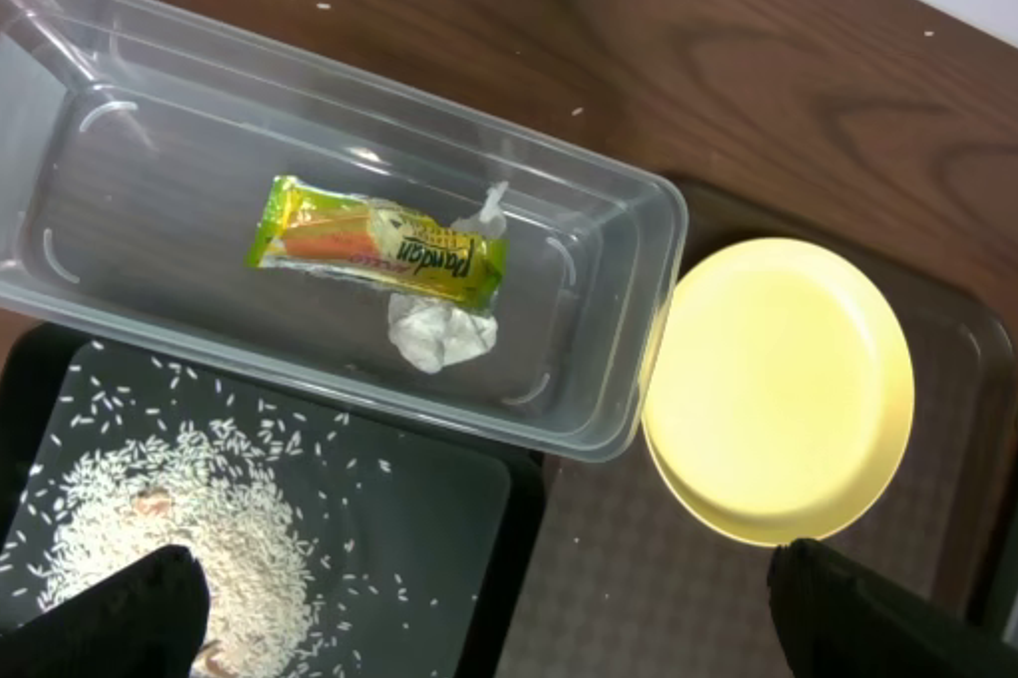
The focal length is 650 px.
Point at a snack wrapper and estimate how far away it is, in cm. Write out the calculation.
Position in the image: (329, 234)
Edge pixels: (261, 219), (503, 268)
Size in pixels = sqrt((503 - 261)**2 + (268 - 219)**2) = 247 px
Physical size ~ 13.2 cm
Distance = focal length * physical size / size in pixels = 650 * 13.2 / 247 = 34.7 cm
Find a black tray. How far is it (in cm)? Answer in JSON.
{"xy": [499, 499], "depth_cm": 37.8}
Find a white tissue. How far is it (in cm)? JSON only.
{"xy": [441, 336], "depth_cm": 35.0}
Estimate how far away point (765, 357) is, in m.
0.409
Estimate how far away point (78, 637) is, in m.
0.068
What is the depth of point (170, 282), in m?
0.351
